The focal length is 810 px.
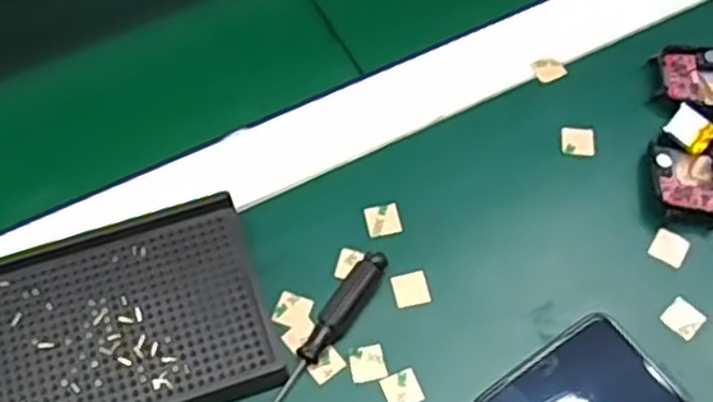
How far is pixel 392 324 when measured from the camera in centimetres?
36.7

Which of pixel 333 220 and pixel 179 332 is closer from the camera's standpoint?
pixel 179 332

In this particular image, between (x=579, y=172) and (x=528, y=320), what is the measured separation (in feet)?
0.27

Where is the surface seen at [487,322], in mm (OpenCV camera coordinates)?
(60, 56, 372)

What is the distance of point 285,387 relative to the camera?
0.35 m

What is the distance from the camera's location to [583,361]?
34.6 centimetres

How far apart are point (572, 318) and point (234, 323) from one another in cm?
15.3

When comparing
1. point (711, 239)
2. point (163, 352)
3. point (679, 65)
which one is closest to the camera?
point (163, 352)

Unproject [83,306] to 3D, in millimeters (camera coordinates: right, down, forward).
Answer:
(-121, 47, 354)

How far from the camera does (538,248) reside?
390mm

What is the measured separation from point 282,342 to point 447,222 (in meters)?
0.10

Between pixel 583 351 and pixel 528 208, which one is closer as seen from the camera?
pixel 583 351

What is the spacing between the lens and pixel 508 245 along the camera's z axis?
390 millimetres

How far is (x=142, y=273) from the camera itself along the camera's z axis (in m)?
0.36

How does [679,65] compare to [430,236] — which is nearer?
[430,236]

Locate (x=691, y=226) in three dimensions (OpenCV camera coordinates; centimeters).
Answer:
(15.9, 1.2, 38.9)

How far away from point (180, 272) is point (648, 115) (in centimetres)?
24.3

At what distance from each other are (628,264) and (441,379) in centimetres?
10.5

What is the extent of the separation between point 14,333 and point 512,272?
0.23 m

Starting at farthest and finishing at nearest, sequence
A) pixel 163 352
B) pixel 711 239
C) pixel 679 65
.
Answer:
pixel 679 65, pixel 711 239, pixel 163 352

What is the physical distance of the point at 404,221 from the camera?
1.289ft

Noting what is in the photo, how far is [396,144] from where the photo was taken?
1.358 feet

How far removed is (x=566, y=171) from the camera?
0.41 metres
